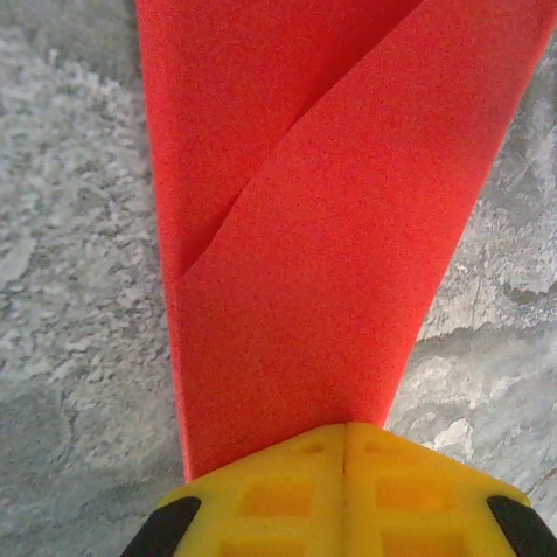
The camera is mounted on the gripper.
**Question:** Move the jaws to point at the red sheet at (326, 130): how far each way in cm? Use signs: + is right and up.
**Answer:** (-0.3, 6.2)

